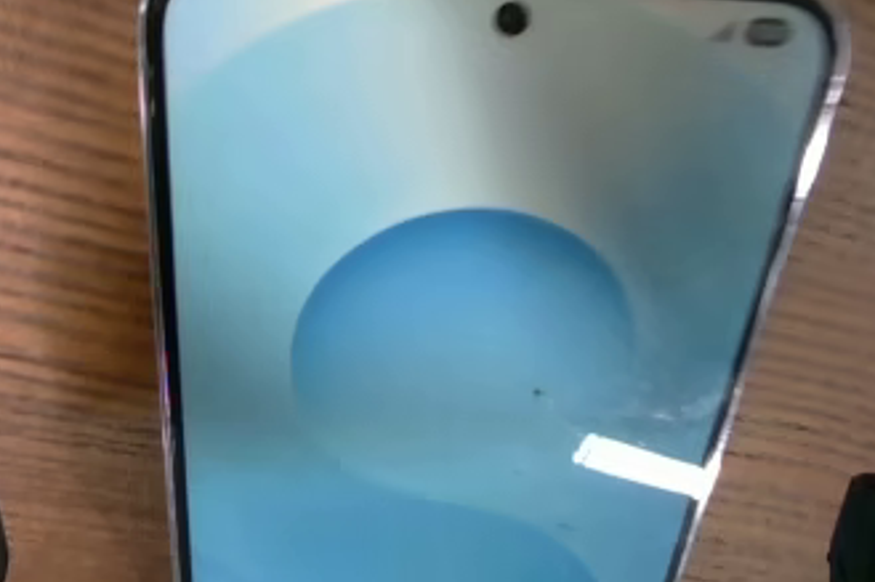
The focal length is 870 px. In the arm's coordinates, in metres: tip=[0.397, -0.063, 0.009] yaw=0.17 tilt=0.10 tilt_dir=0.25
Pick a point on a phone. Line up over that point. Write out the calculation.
Phone: at (488, 147)
Spot straight below the gripper: (408, 441)
Offset right in the picture ≈ 0.008 m
Offset up in the picture ≈ 0.039 m
Picture right, in the arm's axes = (cos(yaw), sin(yaw)) = (cos(0.17), sin(0.17)) = (0.986, 0.169)
Picture up, in the arm's axes = (-sin(yaw), cos(yaw)) = (-0.169, 0.986)
Move = offset right × picture right + offset up × picture up = 0.008 × (0.986, 0.169) + 0.039 × (-0.169, 0.986) = (0.001, 0.040) m
Target = tip + move = (0.397, -0.063) + (0.001, 0.040) = (0.398, -0.023) m
Distance to move = √(0.001² + 0.040²) = 0.040 m
Lined up before moving (within 0.02 m)? 0.040 ≥ 0.02, so no
